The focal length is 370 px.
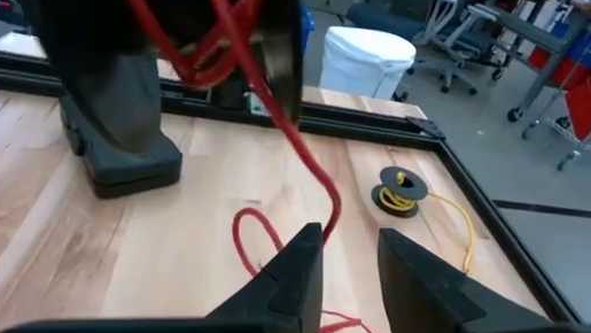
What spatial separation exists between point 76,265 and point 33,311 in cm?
4.6

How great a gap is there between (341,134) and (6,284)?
0.455 metres

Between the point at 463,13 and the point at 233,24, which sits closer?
the point at 233,24

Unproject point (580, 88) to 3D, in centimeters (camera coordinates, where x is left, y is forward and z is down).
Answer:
(-205.9, 256.5, -56.2)

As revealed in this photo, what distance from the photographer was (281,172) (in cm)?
49.7

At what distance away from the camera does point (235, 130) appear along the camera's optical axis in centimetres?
55.5

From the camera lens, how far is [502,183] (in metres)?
2.197

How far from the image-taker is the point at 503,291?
16.09 inches

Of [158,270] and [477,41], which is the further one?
[477,41]

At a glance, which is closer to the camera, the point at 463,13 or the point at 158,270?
the point at 158,270

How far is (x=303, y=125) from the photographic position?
0.590m

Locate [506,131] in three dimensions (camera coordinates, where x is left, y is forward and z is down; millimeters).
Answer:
(-1701, 2895, -282)

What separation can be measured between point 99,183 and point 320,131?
1.087 ft

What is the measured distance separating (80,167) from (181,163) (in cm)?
10.9

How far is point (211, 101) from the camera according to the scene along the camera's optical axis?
0.568 m

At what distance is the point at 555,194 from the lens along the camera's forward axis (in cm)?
224.2

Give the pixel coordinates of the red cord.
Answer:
(293, 130)

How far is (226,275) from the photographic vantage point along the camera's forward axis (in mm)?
350
